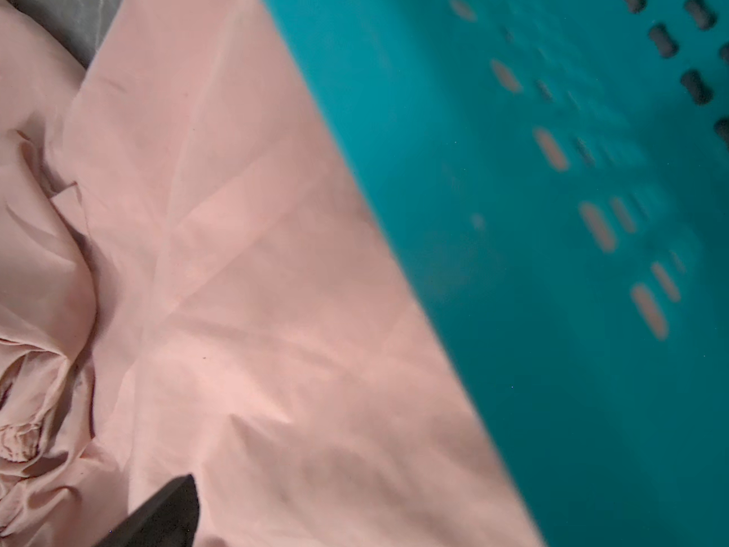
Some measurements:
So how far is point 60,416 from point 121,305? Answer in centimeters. Roughly 10.6 centimeters.
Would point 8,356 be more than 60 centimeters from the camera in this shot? No.
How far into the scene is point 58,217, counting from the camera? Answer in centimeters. Roughly 28.6 centimeters.
